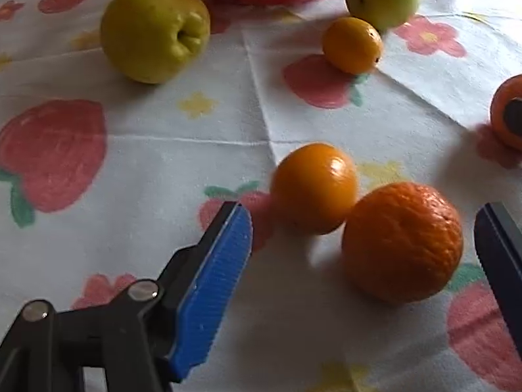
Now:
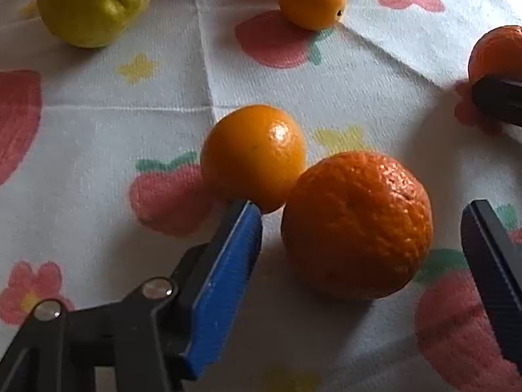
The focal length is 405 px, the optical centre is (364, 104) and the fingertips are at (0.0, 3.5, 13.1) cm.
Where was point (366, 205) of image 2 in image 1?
[414, 224]
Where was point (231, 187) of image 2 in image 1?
[298, 210]
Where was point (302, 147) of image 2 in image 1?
[355, 178]
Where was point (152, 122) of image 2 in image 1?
[215, 153]
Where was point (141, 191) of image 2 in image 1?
[211, 214]
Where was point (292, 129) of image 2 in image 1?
[347, 163]
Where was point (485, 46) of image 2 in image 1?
[505, 92]
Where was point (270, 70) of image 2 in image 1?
[318, 110]
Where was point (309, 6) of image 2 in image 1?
[351, 53]
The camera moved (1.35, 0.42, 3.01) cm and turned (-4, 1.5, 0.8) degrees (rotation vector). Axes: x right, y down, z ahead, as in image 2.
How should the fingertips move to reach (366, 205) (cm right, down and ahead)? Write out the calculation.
Match in image 1: (414, 224)
Lens distortion: small
With the camera's turn undone = (414, 224) rotated by (4, -1.5, -0.8) degrees = (404, 193)
Disparity in x = 404 − 366 = 38 px
Pixels from centre = 404 − 364 = 40 px
Depth = (focal length × move right − pixels from centre × move ahead) ÷ disparity = (405 × 1.35 − 40 × 3.01) ÷ 38 = (546.75 − 120.4) ÷ 38 = 426.35 ÷ 38 = 11.2 cm
Right of the camera = (x − centre x) × depth ÷ focal length = (366 − 364) × 11.2 ÷ 405 = 0.1 cm
Down from the camera = (y − centre y) × depth ÷ focal length = (205 − 104) × 11.2 ÷ 405 = 2.8 cm
Offset = (right, down, depth) − fingertips = (0.1, 2.8, 11.2) − (0.0, 3.5, 13.1) = (0.1, -0.7, -1.9) cm
Is that point where the fingertips would close? maybe
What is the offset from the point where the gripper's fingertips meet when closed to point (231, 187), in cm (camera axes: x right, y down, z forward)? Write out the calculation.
Match in image 1: (298, 210)
Lens distortion: too large to triangulate
Depth by eye ≈ 12.0 cm
Right of the camera ≈ -4.2 cm
Down from the camera ≈ 2.6 cm
Offset = (right, down, depth) − fingertips = (-4.2, 2.6, 12.0) − (0.0, 3.5, 13.1) = (-4.2, -0.9, -1.1) cm
Is that point where the fingertips would close? maybe
